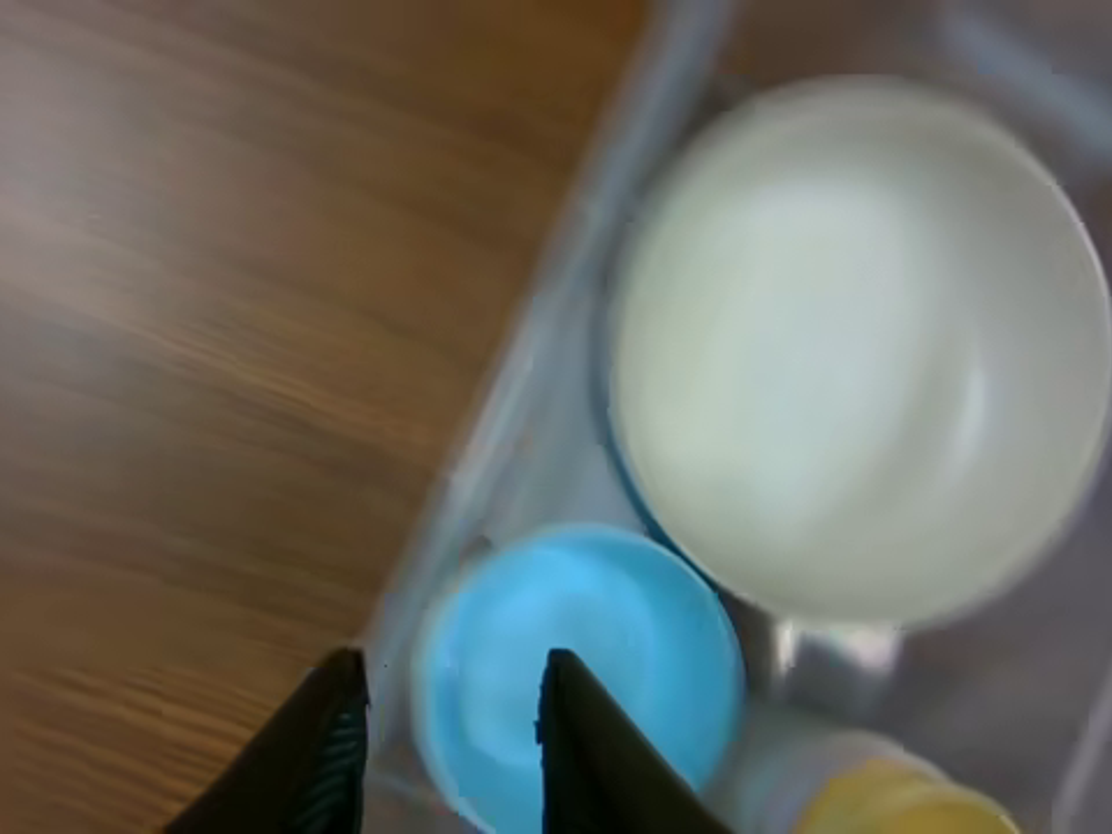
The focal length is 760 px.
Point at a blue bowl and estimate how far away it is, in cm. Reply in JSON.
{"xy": [584, 589], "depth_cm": 31.8}
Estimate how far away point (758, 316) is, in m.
0.320
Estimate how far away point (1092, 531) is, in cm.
37.9
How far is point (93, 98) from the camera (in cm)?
31.3
